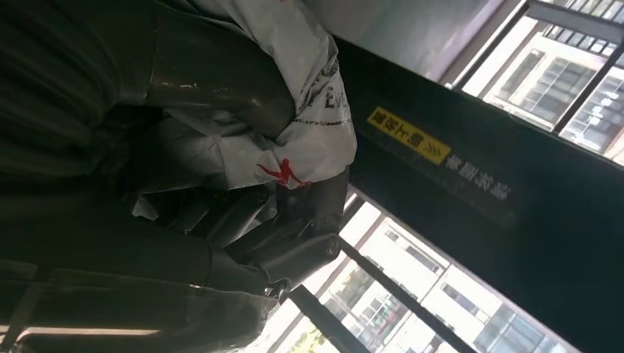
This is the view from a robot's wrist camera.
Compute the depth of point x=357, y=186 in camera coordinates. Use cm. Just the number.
34.2
